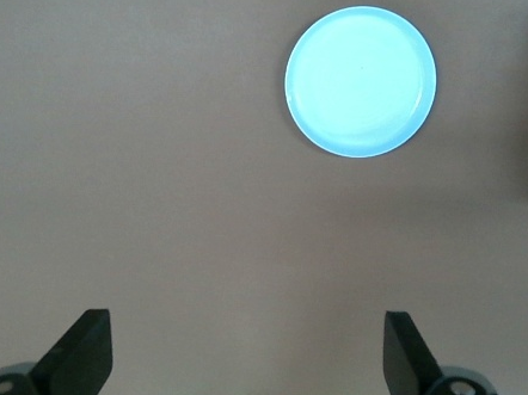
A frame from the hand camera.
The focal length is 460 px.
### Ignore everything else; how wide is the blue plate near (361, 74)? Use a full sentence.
The real-world width of the blue plate near (361, 74) is close to 18.5 cm.

